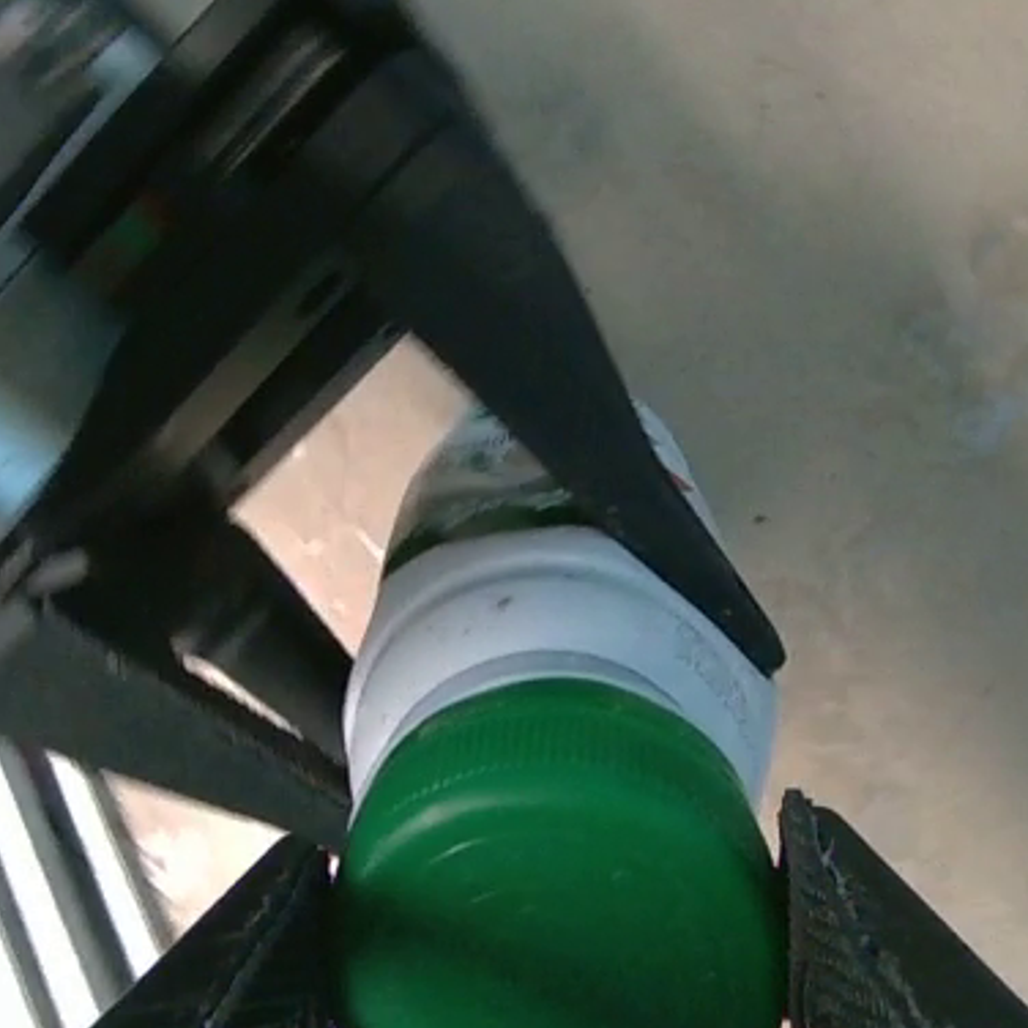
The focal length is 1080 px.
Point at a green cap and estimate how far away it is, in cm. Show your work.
Location: (561, 911)
Edge pixels: (340, 924), (783, 924)
Size in the image = 783 - 340 = 443 px
Physical size ~ 3.7 cm
Depth = focal length * physical size / size in the image = 1080 * 3.7 / 443 = 9.0 cm
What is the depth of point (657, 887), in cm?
8.5
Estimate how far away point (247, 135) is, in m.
0.12
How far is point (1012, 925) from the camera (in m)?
0.26
